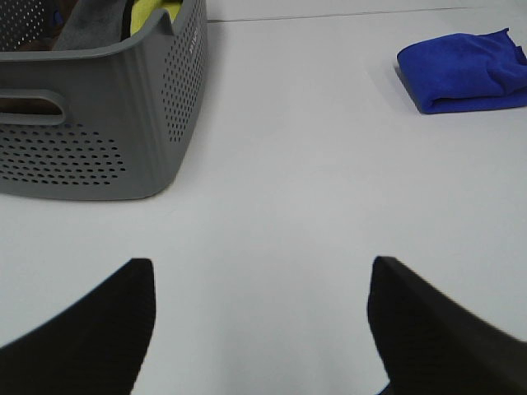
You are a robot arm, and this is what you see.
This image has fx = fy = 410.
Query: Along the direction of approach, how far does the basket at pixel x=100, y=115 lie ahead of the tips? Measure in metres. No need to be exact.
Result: around 0.24 metres
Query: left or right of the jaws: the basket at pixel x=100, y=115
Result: left
